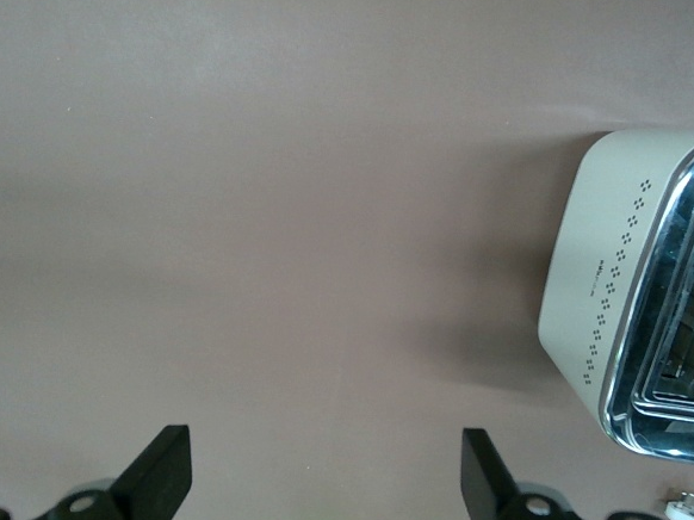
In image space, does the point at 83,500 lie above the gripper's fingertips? No
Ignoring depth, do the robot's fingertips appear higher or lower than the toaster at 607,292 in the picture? Lower
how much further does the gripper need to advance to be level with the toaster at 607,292 19.6 centimetres
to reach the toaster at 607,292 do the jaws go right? Yes
